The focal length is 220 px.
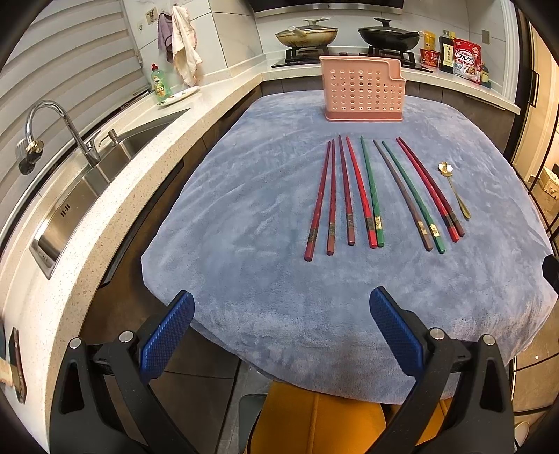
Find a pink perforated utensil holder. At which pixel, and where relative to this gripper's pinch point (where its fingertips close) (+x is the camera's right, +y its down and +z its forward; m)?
(363, 92), offset (0.173, -0.314, 0.230)

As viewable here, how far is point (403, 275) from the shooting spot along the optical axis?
0.635 ft

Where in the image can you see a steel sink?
(87, 185)

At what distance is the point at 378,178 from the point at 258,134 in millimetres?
270

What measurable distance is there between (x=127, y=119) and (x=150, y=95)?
0.671 ft

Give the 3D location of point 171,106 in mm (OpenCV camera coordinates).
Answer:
(-422, -467, 664)

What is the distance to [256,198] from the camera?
30.1 cm

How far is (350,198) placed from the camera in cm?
27.0

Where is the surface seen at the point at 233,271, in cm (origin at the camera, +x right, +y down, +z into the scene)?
(-5.3, 5.0, 23.3)

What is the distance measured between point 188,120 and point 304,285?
473 millimetres

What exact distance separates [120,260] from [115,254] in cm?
1.3

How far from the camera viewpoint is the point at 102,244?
0.233 metres

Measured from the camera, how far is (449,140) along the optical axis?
33.6 cm

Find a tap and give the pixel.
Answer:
(76, 137)

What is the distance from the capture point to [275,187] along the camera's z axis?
1.009 ft

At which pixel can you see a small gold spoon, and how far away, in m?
[454, 190], 0.250 m

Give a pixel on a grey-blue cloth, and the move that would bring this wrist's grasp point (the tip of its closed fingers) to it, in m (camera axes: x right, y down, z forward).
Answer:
[244, 210], offset (-0.048, -0.057, 0.160)

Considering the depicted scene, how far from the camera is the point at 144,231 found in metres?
0.319

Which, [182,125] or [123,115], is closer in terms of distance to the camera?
[182,125]

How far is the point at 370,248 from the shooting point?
0.221 m

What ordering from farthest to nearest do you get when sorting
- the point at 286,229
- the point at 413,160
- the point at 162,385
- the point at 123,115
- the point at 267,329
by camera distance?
the point at 123,115
the point at 162,385
the point at 413,160
the point at 286,229
the point at 267,329

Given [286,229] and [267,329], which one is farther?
[286,229]
